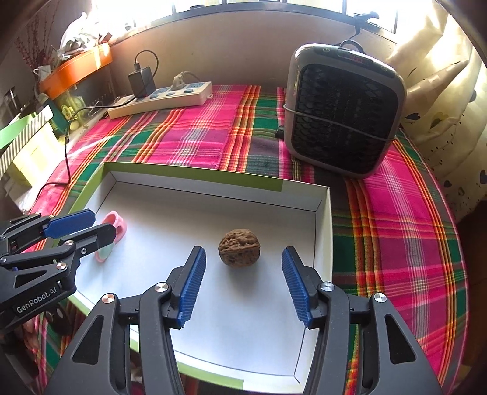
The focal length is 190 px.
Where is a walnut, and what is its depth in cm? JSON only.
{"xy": [239, 249], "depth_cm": 12.4}
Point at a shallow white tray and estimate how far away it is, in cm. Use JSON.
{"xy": [244, 338], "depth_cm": 10.7}
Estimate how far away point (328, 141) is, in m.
0.16
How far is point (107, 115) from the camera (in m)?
0.36
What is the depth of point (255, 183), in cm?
15.3
